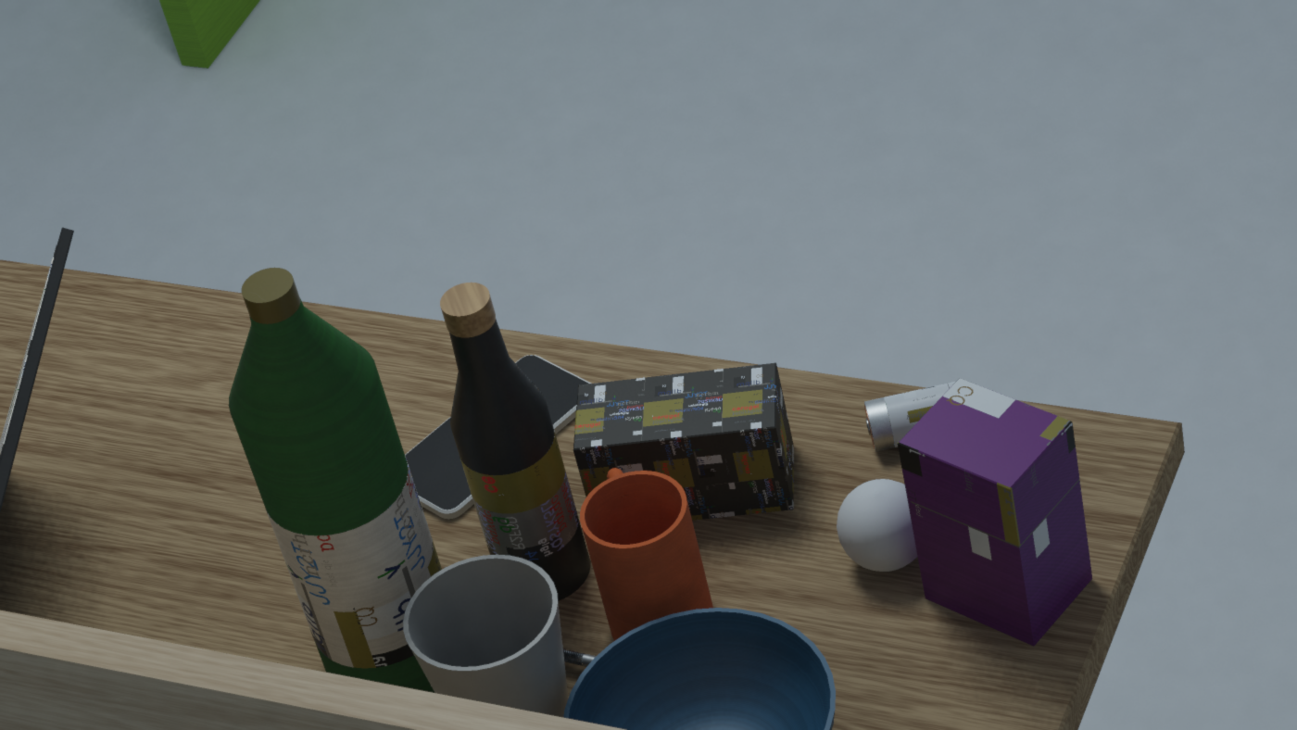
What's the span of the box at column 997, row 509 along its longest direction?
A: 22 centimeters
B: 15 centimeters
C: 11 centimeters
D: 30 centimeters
B: 15 centimeters
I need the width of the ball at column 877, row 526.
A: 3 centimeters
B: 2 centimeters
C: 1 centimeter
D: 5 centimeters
D: 5 centimeters
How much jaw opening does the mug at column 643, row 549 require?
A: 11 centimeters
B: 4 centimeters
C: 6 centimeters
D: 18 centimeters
C: 6 centimeters
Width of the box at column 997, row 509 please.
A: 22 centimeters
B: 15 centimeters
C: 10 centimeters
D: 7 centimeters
C: 10 centimeters
